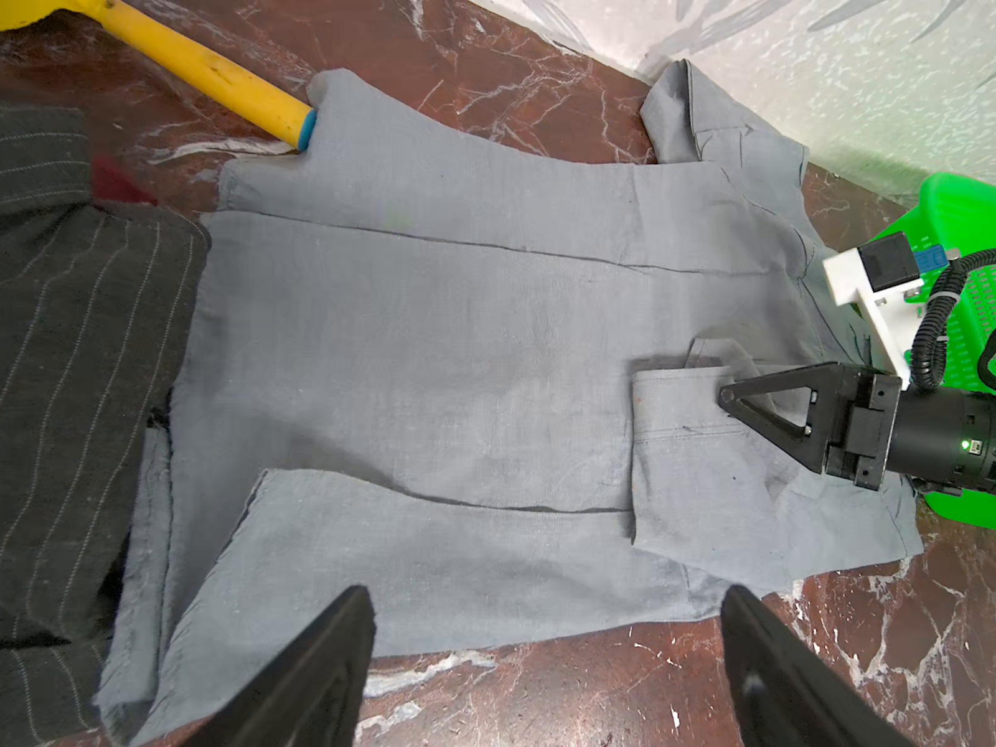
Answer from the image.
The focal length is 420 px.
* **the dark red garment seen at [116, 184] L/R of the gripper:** left
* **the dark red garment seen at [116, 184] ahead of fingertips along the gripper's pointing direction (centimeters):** 17
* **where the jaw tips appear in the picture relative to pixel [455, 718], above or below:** above
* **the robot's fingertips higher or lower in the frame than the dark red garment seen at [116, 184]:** lower
